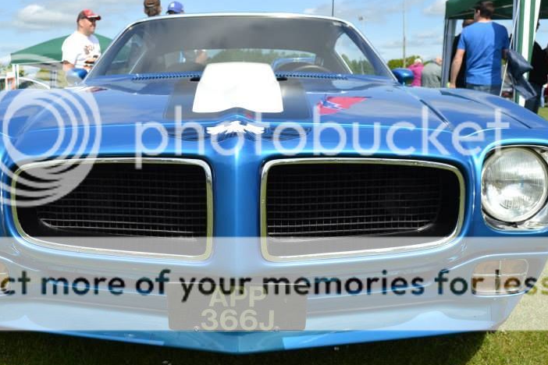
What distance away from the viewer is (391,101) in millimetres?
2053

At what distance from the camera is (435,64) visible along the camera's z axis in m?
9.14

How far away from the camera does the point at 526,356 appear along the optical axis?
6.94 ft

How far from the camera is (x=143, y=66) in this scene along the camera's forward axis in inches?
113

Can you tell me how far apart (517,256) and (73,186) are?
1327mm

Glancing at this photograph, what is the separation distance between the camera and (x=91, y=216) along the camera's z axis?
5.52ft

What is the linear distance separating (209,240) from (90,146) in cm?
42

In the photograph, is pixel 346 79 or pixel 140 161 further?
pixel 346 79

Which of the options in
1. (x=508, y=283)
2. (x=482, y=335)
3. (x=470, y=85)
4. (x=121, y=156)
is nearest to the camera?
(x=121, y=156)

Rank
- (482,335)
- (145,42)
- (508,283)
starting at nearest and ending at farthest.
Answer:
1. (508,283)
2. (482,335)
3. (145,42)

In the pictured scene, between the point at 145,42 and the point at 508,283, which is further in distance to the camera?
the point at 145,42

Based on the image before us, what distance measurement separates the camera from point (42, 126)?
168 centimetres

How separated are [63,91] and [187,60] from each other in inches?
31.4

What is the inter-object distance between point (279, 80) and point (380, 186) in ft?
2.83

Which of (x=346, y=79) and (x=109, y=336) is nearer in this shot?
(x=109, y=336)

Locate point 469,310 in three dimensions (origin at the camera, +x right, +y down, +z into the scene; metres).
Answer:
(0.59, 0.39, 1.79)

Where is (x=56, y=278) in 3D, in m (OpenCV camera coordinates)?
(-0.64, 0.29, 1.67)

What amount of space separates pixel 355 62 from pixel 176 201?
1.70 m

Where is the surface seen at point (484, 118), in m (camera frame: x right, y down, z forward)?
(0.65, -0.20, 1.82)

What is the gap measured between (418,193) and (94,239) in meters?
0.96

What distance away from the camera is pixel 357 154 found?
154cm

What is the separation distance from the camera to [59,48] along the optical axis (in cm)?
1494

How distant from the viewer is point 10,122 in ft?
5.71
